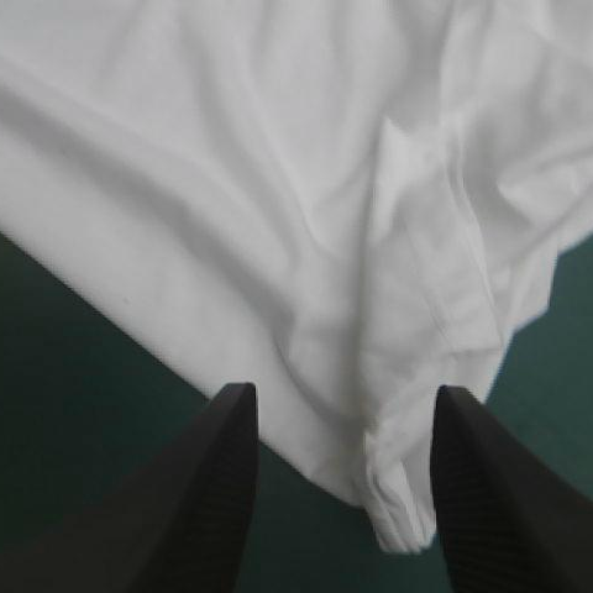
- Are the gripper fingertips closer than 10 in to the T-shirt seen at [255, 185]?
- yep
